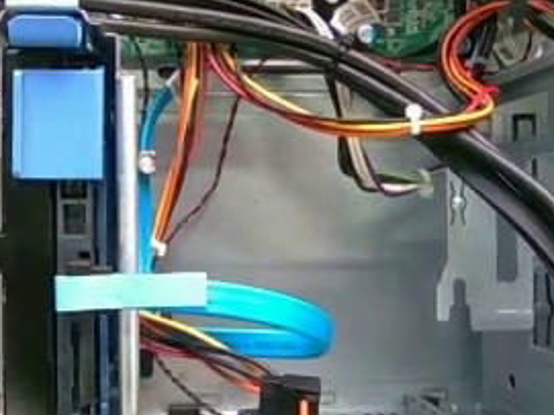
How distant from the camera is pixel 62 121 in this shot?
189mm

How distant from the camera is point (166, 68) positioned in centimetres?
33.6

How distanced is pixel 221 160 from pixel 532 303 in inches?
5.43

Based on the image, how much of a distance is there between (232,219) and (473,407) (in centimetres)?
13.3

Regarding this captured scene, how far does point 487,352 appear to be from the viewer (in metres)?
0.352

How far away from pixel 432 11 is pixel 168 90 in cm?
13.4

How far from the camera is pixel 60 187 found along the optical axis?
0.192 m

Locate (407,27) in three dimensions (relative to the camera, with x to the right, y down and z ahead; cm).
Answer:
(5.5, -7.7, 35.3)

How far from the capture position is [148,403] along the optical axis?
0.345 meters

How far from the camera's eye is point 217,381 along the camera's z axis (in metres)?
0.349

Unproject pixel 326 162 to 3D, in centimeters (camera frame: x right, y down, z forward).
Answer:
(2.1, -2.0, 36.4)

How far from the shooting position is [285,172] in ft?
1.183

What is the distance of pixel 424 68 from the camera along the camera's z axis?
1.108 ft

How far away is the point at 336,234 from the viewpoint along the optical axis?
1.192 ft

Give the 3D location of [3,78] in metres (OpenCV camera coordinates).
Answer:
(-0.067, -0.031, 0.190)

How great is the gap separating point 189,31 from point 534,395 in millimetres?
186
